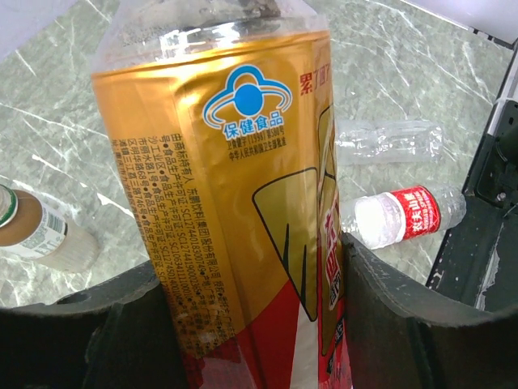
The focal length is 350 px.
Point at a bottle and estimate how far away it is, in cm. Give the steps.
Location: (15, 223)
Edge pixels: (14, 252), (37, 199)
Size in pixels = √((37 - 14)² + (252 - 199)²) = 58 px
True size ≈ 5.2 cm
Depth = focal length · true size / size in pixels = 350 · 5.2 / 58 = 31.4 cm
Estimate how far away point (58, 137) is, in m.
0.489
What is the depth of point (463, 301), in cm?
44.2
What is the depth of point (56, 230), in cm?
33.8
